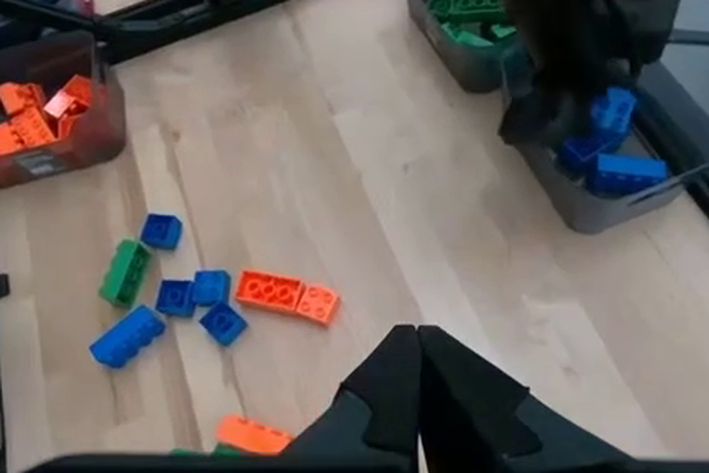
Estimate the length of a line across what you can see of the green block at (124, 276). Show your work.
True size ≈ 6.6 cm
Edges: (113, 302), (139, 244)
Apparent size = sqrt((139 - 113)^2 + (302 - 244)^2) = 64 px
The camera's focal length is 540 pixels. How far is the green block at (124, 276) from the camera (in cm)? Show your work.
Distance = focal length * true size / apparent size = 540 * 6.6 / 64 = 55.7 cm
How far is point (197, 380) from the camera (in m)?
0.512
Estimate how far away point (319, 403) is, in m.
0.491
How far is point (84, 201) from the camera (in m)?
0.615
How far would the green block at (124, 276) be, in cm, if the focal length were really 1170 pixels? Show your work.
Distance = focal length * true size / apparent size = 1170 * 6.6 / 64 = 120.7 cm
